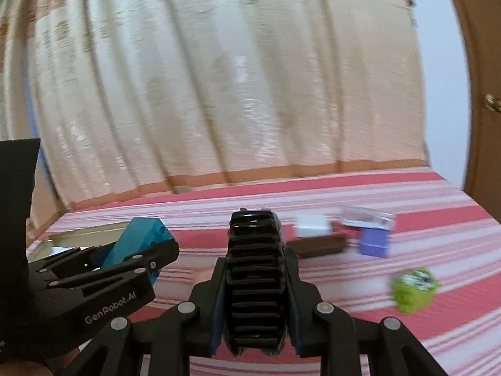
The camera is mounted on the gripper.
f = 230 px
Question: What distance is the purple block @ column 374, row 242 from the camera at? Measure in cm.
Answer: 25

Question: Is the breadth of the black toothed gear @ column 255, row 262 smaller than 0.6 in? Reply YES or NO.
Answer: NO

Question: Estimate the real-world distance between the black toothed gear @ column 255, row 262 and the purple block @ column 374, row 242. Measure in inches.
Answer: 8

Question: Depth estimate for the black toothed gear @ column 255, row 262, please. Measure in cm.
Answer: 10

